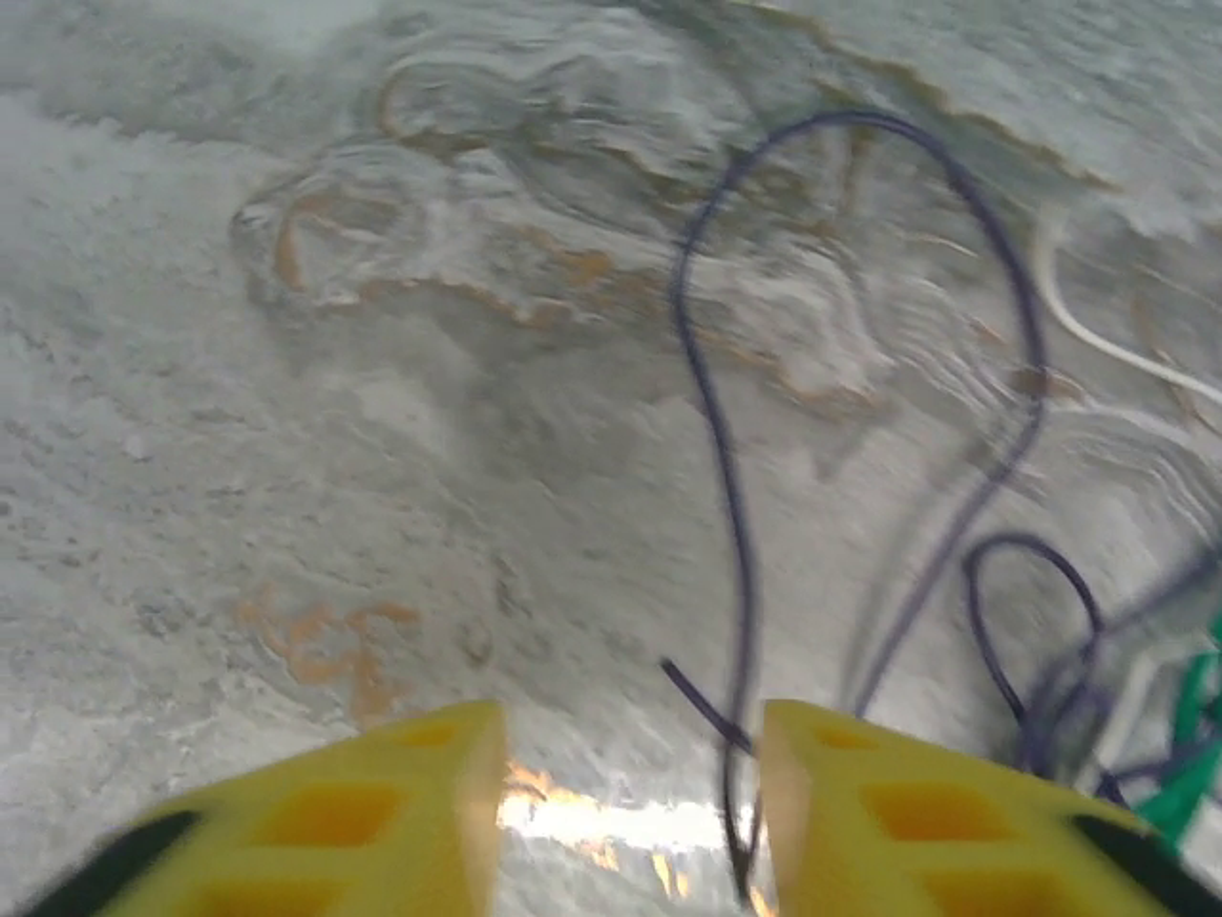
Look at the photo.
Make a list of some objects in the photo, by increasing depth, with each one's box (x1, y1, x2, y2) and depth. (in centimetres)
- green plastic object: [1136, 615, 1222, 852]; 11.9 cm
- dark purple cord: [1109, 728, 1218, 785]; 12.4 cm
- dark purple cord: [661, 657, 754, 755]; 12.5 cm
- white cord: [1031, 204, 1222, 407]; 12.7 cm
- dark purple cord: [962, 531, 1104, 722]; 12.9 cm
- white cord: [1073, 634, 1218, 795]; 13.4 cm

